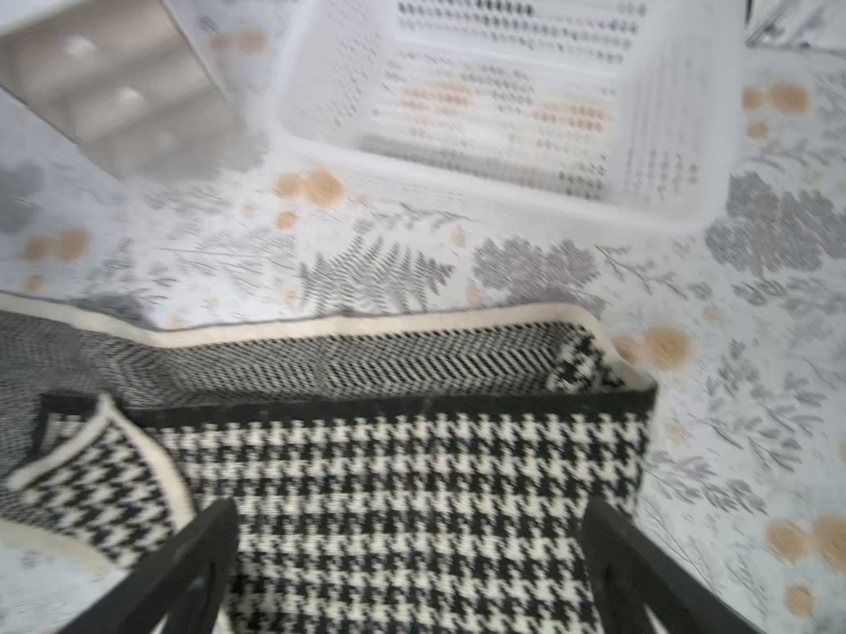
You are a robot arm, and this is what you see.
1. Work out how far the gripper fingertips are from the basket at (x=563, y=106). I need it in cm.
43.0 cm
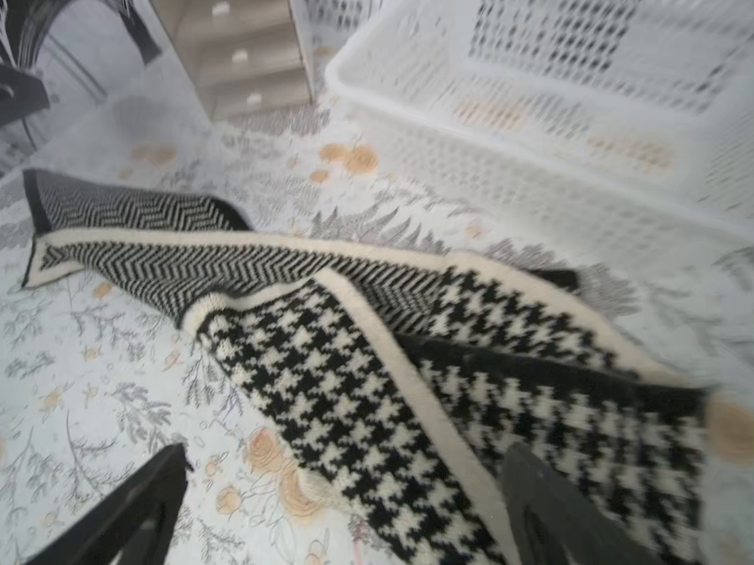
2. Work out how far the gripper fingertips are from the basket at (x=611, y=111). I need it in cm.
44.9 cm
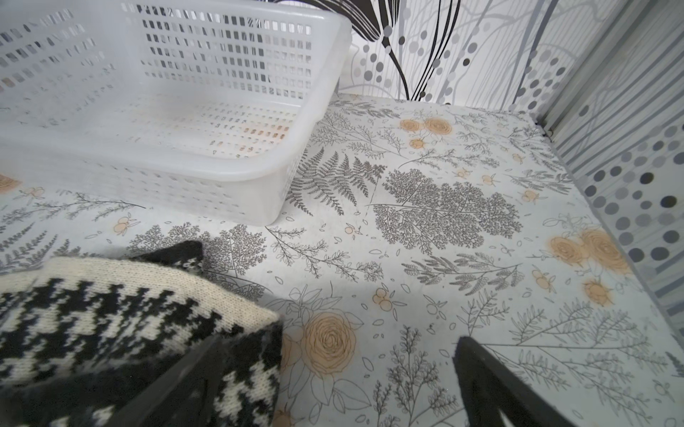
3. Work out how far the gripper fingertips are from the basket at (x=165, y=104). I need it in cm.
39.5 cm
